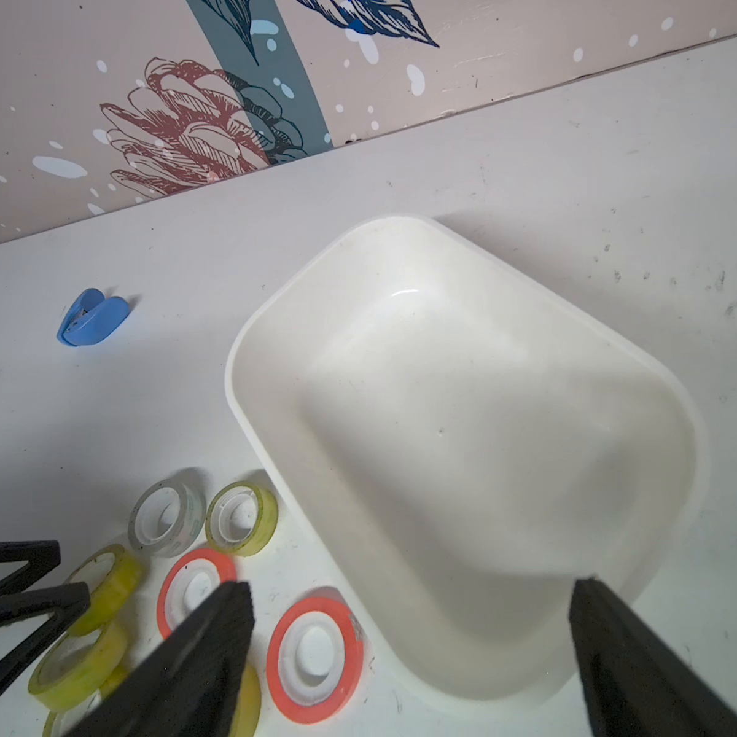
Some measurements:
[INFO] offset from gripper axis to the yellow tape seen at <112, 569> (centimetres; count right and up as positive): [-19.0, -14.0]
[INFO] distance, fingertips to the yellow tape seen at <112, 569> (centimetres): 26.3
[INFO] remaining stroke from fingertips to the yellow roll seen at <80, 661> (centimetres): 7.8
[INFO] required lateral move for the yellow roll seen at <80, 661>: left
